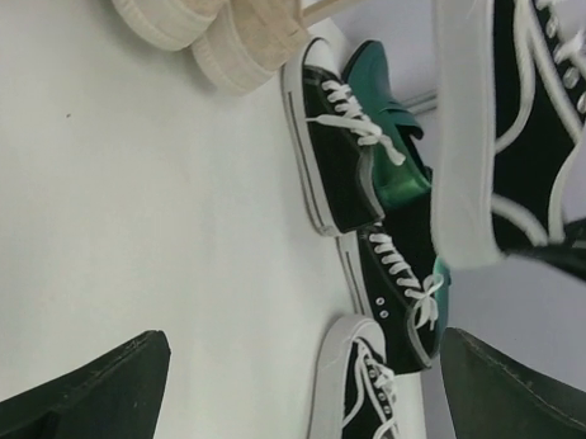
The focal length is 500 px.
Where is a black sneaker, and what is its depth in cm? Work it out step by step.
Location: (516, 81)
Endpoints: (439, 120), (585, 121)
Size in the image = √((585 - 439)² + (121 - 120)²) = 146 px
Real size ≈ 8.1 cm
Depth = focal length · real size / size in the image = 500 · 8.1 / 146 = 27.7 cm
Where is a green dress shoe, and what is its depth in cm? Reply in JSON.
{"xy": [398, 183], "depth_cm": 68.3}
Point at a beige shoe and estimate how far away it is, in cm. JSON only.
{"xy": [258, 31], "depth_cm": 40.5}
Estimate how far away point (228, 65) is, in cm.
42.1
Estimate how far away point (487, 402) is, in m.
0.110
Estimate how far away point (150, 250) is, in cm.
37.8
